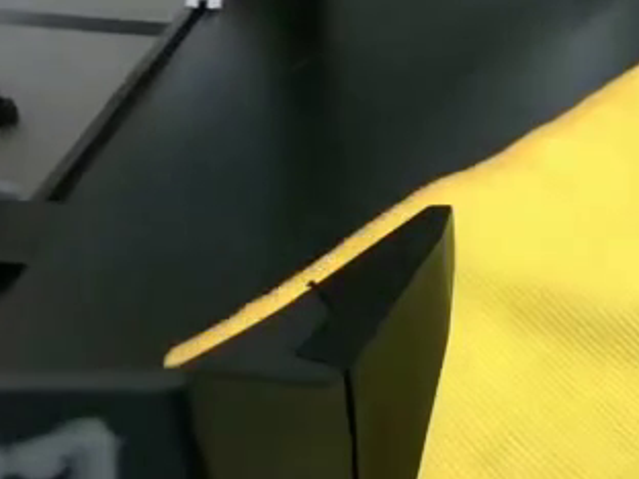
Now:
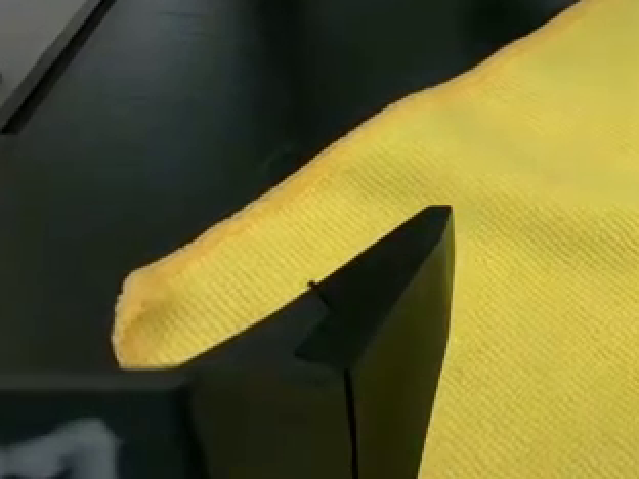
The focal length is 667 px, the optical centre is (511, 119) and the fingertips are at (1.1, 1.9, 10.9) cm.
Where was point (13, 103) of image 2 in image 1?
[59, 171]
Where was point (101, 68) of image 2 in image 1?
[145, 139]
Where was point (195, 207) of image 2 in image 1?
[232, 283]
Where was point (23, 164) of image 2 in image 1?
[70, 234]
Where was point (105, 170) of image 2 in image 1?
[147, 243]
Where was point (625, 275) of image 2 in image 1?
out of view
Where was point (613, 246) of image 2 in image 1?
[634, 338]
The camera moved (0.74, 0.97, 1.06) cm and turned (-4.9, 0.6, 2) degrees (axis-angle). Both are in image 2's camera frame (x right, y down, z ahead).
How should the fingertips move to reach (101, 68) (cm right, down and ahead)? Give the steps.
Match in image 1: (145, 139)
Lens distortion: small
Without the rotation = (145, 139) rotated by (4.9, -0.6, -2) degrees = (136, 95)
Parallax in x = 136 − 101 = 35 px
Pixels from centre = 136 − 511 = -375 px
Depth = (focal length × move right − pixels from centre × move ahead) / parallax = (667 × 0.74 − (-375) × 1.06) / 35 = (493.58 − (-397.5)) / 35 = 891.08 / 35 = 25.5 cm
Right of the camera ≈ -15.9 cm
Down from the camera ≈ -2.0 cm
From the fingertips = (right, down, depth) − fingertips = (-15.9, -2.0, 25.5) − (1.1, 1.9, 10.9) = (-17.0, -3.9, 14.6) cm
Would closing now pinch that exact spot? no
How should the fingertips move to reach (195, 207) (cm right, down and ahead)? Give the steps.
Match in image 1: (232, 283)
Lens distortion: small
Without the rotation = (232, 283) rotated by (4.9, -0.6, -2) degrees = (234, 234)
Parallax in x = 234 − 195 = 39 px
Pixels from centre = 234 − 511 = -277 px
Depth = (focal length × move right − pixels from centre × move ahead) / parallax = (667 × 0.74 − (-277) × 1.06) / 39 = (493.58 − (-293.62)) / 39 = 787.2 / 39 = 20.2 cm
Right of the camera = (x − centre x) × depth / focal length = (195 − 511) × 20.2 / 667 = -9.6 cm
Down from the camera = (y − centre y) × depth / focal length = (207 − 119) × 20.2 / 667 = 2.7 cm
From the fingertips = (right, down, depth) − fingertips = (-9.6, 2.7, 20.2) − (1.1, 1.9, 10.9) = (-10.7, 0.8, 9.3) cm
Would closing now pinch that exact spot? no
